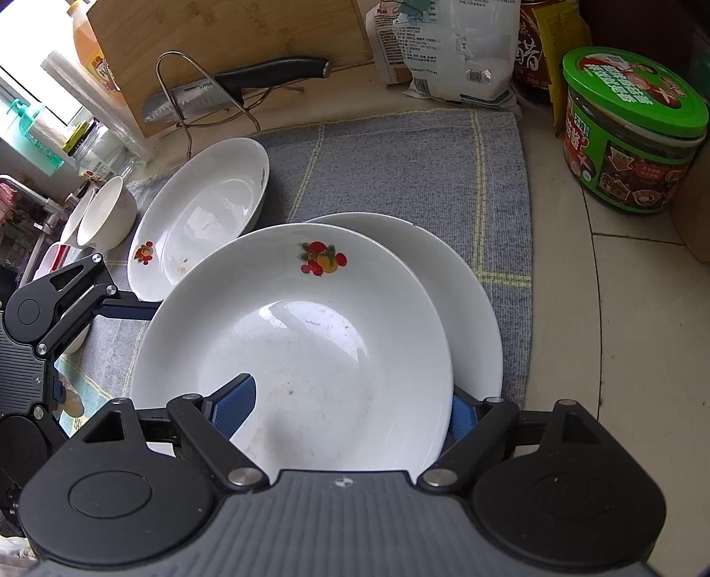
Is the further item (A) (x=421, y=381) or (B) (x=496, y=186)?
(B) (x=496, y=186)

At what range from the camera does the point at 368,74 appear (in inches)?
12.36

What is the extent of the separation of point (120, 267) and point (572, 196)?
477mm

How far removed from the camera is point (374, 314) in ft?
0.50

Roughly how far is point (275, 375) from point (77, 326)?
134 millimetres

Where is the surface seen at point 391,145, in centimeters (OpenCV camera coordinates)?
(3.9, -12.9, 24.8)

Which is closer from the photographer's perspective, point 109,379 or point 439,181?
point 439,181

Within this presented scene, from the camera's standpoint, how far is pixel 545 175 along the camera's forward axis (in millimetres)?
187

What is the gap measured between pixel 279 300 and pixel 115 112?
493mm

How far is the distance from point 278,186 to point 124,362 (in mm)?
236

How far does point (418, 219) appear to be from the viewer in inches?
8.23

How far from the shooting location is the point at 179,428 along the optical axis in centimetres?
7.5

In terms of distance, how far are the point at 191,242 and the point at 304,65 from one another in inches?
7.73

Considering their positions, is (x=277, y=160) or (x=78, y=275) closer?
(x=78, y=275)

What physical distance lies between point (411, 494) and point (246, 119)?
44.3 centimetres

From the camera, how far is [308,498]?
5.2cm

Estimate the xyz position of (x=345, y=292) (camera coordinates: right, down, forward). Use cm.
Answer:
(0.1, -0.5, 16.2)

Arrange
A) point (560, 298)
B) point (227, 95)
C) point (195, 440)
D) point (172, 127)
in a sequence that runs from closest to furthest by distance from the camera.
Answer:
point (195, 440) < point (560, 298) < point (227, 95) < point (172, 127)

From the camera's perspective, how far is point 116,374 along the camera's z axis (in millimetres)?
283

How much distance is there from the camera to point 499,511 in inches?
1.73

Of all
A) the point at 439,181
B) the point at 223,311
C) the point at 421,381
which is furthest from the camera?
the point at 439,181

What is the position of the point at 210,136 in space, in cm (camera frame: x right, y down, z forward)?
(-18.8, -23.5, 39.7)

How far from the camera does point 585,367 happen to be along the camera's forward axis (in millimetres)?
138
